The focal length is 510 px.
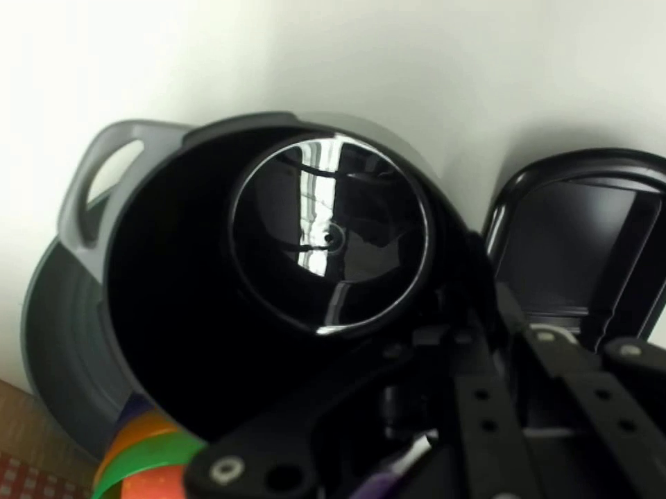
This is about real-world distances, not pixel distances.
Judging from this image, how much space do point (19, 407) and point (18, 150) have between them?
0.152 metres

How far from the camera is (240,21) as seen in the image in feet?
0.826

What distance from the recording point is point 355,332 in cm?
21.6

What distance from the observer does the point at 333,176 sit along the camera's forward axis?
206 mm

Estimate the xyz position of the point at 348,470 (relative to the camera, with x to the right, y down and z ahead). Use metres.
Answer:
(0.003, 0.046, 0.107)

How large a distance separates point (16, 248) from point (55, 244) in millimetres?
54

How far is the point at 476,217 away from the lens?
318mm

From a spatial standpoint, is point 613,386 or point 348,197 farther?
point 348,197

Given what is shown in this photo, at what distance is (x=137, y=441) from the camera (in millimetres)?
235

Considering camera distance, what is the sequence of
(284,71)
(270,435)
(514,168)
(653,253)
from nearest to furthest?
(270,435) < (284,71) < (514,168) < (653,253)

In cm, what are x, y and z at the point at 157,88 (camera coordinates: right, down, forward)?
(-8.6, -8.0, 26.0)

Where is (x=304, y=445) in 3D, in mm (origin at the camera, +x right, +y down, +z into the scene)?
(-5, 35, 92)

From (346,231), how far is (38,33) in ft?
0.551

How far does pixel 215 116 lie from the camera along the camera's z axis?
269 mm

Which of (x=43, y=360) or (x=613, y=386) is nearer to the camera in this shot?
(x=613, y=386)

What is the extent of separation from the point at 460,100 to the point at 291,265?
0.144 m

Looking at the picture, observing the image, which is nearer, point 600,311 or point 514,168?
point 514,168

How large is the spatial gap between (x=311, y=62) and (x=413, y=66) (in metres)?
0.055

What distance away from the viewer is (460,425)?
87 millimetres

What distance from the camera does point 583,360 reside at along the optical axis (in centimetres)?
11.3

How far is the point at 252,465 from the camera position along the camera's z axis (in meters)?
0.088

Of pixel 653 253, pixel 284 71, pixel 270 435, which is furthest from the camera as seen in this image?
pixel 653 253

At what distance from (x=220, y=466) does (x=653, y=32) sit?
324 millimetres
